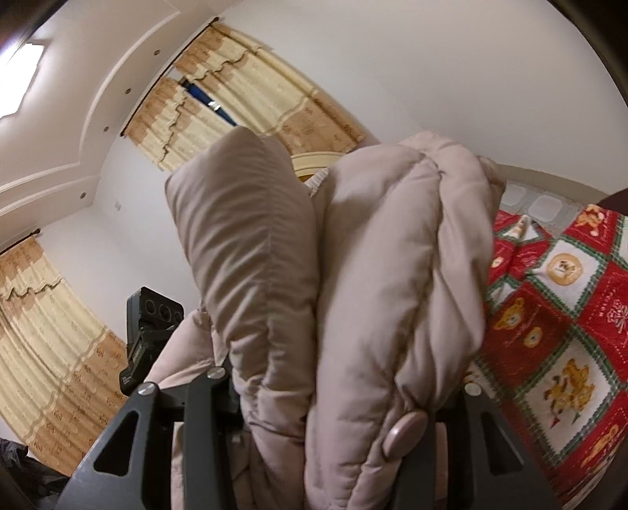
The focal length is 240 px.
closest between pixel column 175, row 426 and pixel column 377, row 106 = pixel column 175, row 426
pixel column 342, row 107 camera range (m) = 1.65
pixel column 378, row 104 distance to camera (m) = 1.60
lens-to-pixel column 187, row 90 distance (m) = 1.54
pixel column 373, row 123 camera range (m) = 1.68
